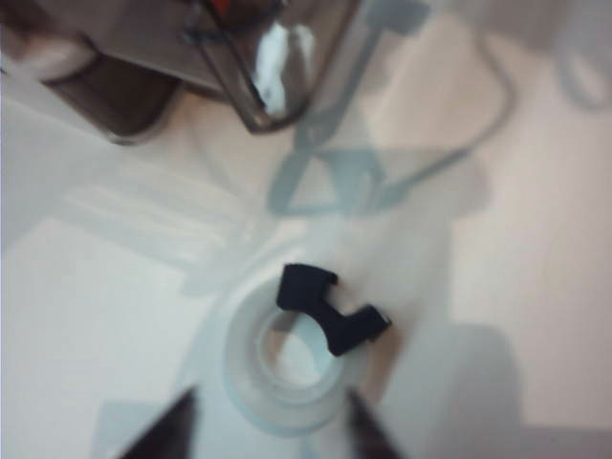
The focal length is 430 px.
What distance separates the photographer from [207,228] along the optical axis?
17.5 centimetres

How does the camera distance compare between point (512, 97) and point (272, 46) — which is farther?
point (512, 97)

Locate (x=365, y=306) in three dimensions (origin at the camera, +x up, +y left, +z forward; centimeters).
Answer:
(-2.7, -1.8, 15.3)

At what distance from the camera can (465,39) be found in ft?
0.594

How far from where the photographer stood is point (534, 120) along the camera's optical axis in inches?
6.55

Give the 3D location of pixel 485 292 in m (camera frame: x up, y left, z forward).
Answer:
(-0.021, -0.060, 0.152)

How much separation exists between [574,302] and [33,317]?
203 millimetres

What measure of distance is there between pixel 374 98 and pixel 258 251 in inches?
3.11

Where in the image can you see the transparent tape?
(288, 368)

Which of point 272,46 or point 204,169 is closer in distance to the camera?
point 272,46

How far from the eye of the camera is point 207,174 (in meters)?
0.182

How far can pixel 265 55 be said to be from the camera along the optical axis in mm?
99

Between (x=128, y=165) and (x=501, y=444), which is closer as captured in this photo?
(x=501, y=444)

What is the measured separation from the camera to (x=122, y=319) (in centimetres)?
17.0

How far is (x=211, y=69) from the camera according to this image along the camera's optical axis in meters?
0.101

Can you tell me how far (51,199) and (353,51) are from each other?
14.6 cm

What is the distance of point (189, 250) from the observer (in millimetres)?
174

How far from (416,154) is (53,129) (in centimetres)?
16.4
